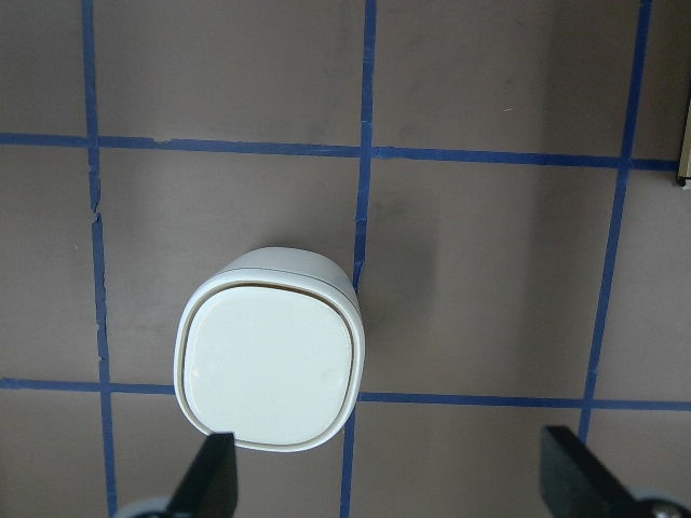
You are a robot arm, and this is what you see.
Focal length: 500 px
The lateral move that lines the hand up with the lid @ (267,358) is 6.8 cm left.
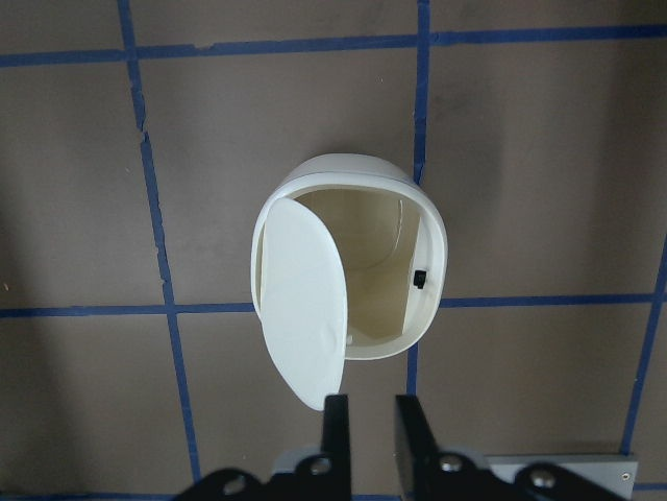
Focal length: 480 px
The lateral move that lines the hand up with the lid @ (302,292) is 3.1 cm left.
